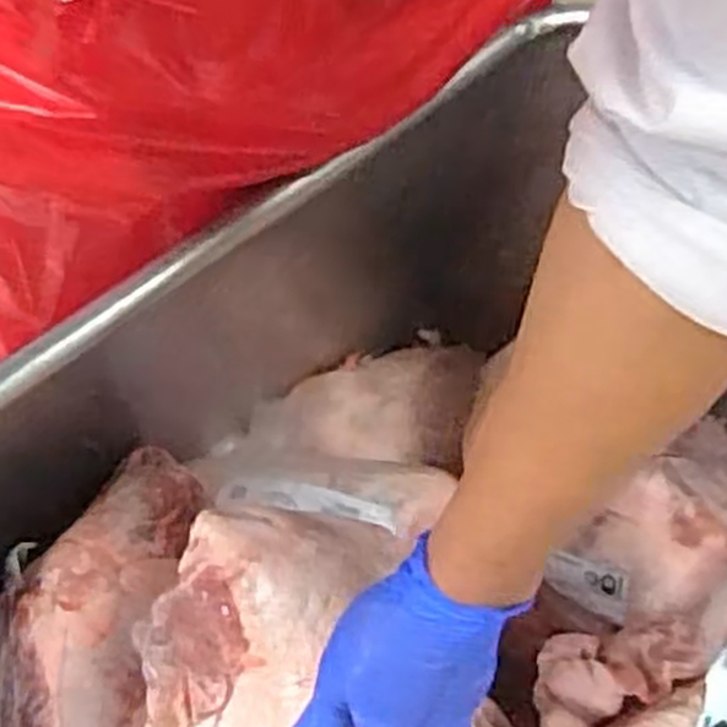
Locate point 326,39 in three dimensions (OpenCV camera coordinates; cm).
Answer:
(-1.8, -14.6, 46.3)

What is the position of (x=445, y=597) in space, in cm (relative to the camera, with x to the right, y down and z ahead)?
(3.6, 10.5, 42.6)

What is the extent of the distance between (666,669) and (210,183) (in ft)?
1.443

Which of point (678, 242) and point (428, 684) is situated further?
point (428, 684)

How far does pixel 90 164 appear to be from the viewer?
1.737 ft

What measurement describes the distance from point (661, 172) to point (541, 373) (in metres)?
0.088

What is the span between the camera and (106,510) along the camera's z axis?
0.639 metres

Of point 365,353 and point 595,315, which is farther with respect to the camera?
point 365,353

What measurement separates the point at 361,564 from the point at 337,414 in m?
0.373

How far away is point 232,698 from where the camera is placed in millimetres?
515

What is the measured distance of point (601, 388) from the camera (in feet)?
1.161

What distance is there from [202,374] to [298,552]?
385mm

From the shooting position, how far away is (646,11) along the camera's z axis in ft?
0.970

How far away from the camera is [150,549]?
63.9cm

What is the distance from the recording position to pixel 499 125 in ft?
2.489

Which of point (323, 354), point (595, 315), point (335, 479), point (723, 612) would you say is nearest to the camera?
point (595, 315)

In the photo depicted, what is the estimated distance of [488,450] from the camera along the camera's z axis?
0.404 m

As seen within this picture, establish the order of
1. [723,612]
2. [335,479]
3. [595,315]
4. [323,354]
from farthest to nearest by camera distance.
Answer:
1. [323,354]
2. [335,479]
3. [723,612]
4. [595,315]

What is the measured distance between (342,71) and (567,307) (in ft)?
0.645

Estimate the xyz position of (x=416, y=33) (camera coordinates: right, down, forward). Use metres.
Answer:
(0.024, -0.159, 0.502)

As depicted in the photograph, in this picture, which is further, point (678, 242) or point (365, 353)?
point (365, 353)

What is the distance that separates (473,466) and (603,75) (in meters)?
0.166

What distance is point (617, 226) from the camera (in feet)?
1.085
